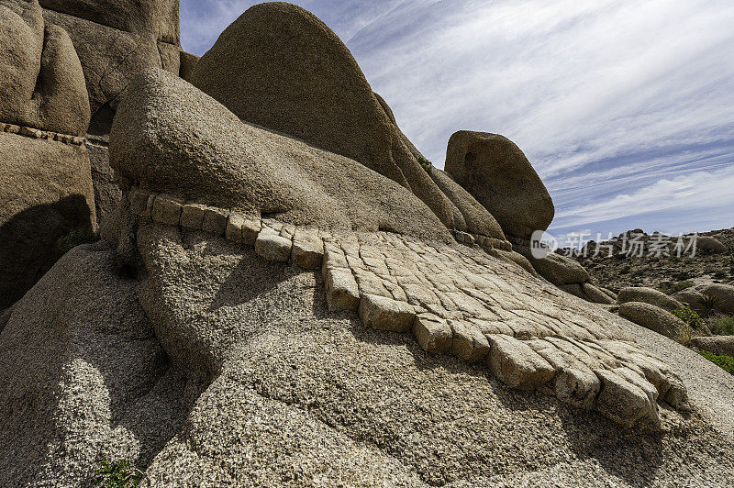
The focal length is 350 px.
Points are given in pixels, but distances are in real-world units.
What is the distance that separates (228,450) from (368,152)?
8647 millimetres

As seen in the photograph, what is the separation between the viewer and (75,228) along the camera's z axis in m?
8.67

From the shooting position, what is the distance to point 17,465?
345cm

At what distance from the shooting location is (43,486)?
312 centimetres

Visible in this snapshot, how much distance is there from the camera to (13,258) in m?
7.63

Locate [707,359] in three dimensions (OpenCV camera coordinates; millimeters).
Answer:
(8494, 2870, 8602)

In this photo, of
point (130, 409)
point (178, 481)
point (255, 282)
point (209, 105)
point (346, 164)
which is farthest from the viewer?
point (346, 164)

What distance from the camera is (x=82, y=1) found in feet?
39.3

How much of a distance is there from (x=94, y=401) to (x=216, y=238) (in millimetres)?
2441

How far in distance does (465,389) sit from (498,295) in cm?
278

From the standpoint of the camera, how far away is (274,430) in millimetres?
3090

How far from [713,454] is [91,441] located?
695 centimetres

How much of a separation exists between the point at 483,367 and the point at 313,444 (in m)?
2.28

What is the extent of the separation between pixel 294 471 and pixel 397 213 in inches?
257

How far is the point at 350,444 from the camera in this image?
3.18 m

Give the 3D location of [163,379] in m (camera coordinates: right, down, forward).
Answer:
(-2.58, 1.72, 4.39)

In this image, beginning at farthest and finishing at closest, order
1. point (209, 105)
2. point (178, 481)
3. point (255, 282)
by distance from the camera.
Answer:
point (209, 105), point (255, 282), point (178, 481)

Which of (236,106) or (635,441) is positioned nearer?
(635,441)

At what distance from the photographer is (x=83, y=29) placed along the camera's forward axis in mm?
11766

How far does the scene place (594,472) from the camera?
3.54 metres

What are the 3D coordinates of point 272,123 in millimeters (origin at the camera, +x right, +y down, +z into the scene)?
(-2586, -3318, 9492)

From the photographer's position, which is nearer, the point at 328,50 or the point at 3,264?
the point at 3,264

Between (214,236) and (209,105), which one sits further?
(209,105)
